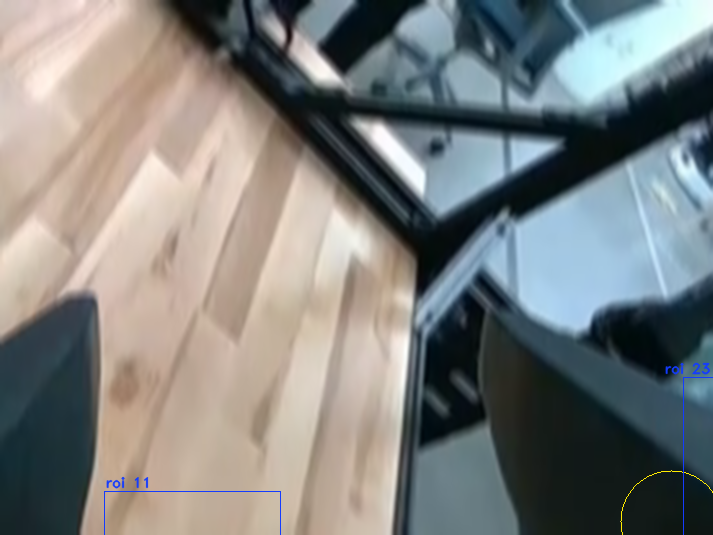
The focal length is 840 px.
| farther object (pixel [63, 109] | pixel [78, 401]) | pixel [63, 109] |
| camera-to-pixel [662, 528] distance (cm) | 7.6 |
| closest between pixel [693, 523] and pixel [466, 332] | pixel [693, 523] |
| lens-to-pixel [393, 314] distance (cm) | 84.6 |
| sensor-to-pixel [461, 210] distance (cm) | 91.8 |
